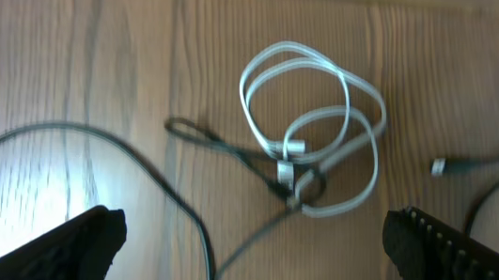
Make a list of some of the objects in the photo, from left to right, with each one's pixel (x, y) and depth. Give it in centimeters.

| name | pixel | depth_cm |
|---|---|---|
| black cable | [210, 140] | 26.6 |
| white cable | [330, 156] | 28.3 |

